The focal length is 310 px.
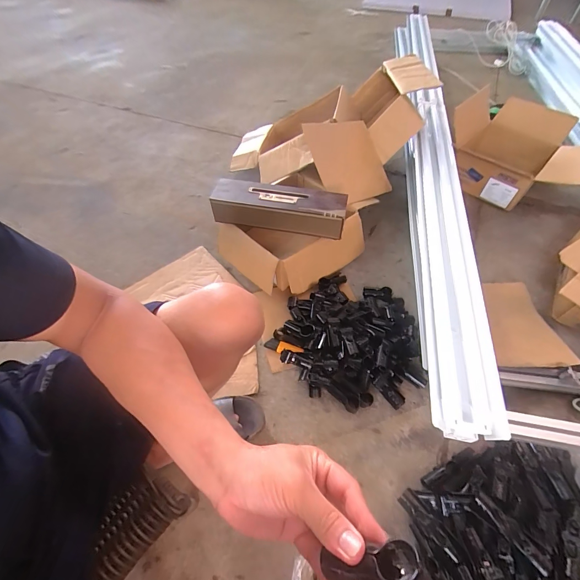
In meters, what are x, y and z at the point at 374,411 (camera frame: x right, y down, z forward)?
(0.201, 0.287, 0.738)

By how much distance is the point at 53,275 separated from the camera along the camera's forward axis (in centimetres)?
30.8

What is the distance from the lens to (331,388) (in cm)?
75.8

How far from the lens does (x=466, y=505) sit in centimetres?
59.1

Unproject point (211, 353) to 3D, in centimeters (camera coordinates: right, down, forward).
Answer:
(-10.6, 8.5, 41.7)

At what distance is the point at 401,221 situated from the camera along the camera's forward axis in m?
1.112

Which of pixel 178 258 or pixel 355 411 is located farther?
pixel 178 258

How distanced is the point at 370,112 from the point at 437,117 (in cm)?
31.7

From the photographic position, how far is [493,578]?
0.516 meters

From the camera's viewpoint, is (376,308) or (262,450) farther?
(376,308)

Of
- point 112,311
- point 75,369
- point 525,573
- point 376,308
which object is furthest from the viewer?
point 376,308

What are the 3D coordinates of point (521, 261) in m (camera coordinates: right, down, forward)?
(0.796, -0.098, 1.063)

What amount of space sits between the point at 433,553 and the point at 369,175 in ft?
3.420

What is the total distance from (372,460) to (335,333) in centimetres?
29.8

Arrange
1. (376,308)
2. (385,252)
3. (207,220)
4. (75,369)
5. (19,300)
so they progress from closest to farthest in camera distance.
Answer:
(19,300) < (75,369) < (376,308) < (385,252) < (207,220)

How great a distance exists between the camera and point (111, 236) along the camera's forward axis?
45.44 inches

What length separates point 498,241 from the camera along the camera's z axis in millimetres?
1119

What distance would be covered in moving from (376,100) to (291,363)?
1176mm

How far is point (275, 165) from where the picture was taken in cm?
116.5

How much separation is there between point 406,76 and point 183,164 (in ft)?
3.380

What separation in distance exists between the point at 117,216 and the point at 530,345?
1.452m

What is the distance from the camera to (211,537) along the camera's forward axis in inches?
23.56

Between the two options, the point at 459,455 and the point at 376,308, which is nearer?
the point at 459,455
